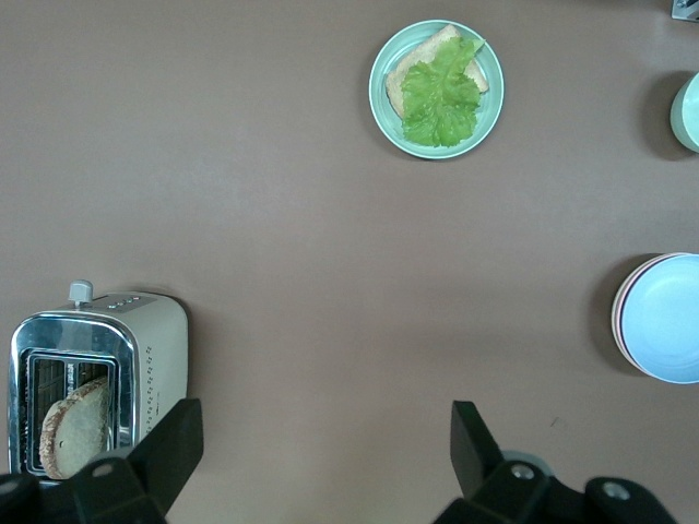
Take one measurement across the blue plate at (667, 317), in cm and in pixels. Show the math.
Real span ~ 18.1 cm
Opposite edges: (659, 262), (659, 378)
Span in pixels = 378 - 262 = 116 px
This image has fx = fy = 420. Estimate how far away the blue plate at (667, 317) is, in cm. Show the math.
Distance = focal length * real span / span in pixels = 420 * 18.1 / 116 = 65.5 cm
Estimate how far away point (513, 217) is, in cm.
66.1
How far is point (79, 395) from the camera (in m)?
0.479
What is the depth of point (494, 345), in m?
0.679
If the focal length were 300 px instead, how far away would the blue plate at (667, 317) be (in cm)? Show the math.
Distance = focal length * real span / span in pixels = 300 * 18.1 / 116 = 46.8 cm
